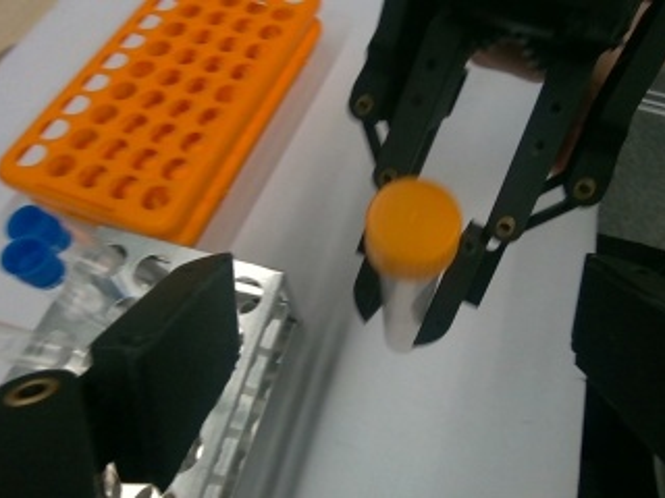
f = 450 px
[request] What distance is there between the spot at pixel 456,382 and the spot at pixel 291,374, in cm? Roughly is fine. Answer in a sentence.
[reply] The estimated distance from the spot at pixel 291,374 to the spot at pixel 456,382 is 10 cm.
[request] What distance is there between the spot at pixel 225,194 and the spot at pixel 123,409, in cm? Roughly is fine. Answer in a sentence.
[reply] The estimated distance from the spot at pixel 123,409 to the spot at pixel 225,194 is 28 cm.
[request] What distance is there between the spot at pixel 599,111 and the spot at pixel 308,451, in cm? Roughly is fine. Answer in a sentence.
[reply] The estimated distance from the spot at pixel 308,451 to the spot at pixel 599,111 is 22 cm.
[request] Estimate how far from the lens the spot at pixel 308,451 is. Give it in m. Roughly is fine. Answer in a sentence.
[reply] The z-distance from the camera to the spot at pixel 308,451 is 0.25 m.
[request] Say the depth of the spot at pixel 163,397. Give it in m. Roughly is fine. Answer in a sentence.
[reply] Measured from the camera, the spot at pixel 163,397 is 0.07 m away.
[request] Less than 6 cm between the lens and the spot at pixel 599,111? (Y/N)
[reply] N
